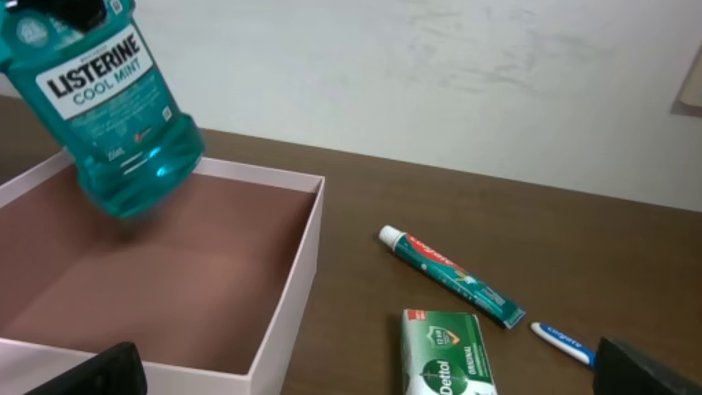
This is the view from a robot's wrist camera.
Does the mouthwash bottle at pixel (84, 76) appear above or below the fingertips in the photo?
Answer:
Above
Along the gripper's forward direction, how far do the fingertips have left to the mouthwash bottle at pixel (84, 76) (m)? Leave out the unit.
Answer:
0.153
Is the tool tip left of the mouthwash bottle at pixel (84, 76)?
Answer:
Nope
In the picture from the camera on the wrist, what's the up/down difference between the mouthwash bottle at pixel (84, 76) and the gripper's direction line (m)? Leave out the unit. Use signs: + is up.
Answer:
0.037
